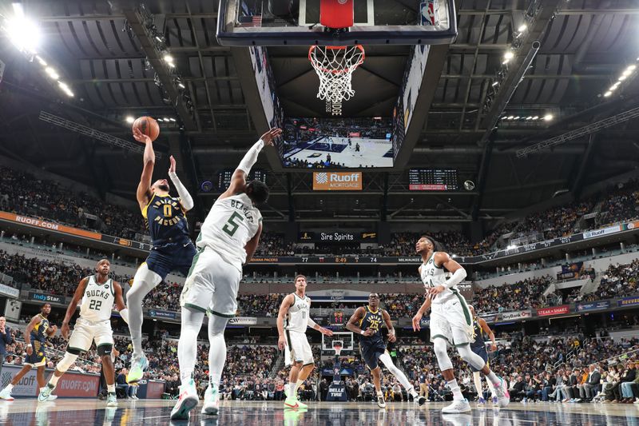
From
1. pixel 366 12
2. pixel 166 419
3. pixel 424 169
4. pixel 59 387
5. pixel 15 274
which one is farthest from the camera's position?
pixel 424 169

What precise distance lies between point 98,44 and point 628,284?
108ft

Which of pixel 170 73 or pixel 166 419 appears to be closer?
pixel 166 419

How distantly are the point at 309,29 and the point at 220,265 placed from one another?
6.36 metres

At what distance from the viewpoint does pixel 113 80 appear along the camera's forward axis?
27781 mm

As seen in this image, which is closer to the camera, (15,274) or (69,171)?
(15,274)

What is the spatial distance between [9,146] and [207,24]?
20021 millimetres

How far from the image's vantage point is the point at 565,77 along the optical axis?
1072 inches

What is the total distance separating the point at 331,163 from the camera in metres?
24.0

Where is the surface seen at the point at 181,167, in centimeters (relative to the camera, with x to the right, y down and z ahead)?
(-1033, -341, 3509)

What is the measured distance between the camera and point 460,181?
36.1 m

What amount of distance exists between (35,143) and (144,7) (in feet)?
64.0

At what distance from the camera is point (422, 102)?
63.1 ft

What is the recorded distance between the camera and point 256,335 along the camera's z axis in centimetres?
3772

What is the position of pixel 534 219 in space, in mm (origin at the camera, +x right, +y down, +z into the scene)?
(17231, 511, 37469)

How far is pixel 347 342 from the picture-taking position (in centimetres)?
2983

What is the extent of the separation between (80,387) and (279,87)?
17.4 metres

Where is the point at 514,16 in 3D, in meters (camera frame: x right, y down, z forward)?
(8.77, -8.83, 21.03)

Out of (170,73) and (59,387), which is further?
(170,73)

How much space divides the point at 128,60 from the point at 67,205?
1329 centimetres

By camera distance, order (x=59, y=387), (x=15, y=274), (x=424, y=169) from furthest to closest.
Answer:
(x=424, y=169) > (x=15, y=274) > (x=59, y=387)

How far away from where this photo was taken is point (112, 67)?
1075 inches

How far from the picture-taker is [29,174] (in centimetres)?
3391
